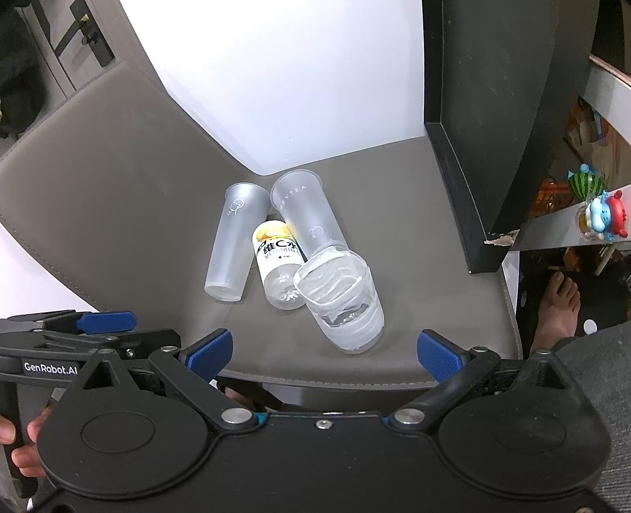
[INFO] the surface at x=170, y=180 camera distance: 0.449 m
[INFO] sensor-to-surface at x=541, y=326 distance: 0.390 m
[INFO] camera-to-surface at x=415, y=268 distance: 0.349 m
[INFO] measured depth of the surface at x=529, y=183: 0.186 m
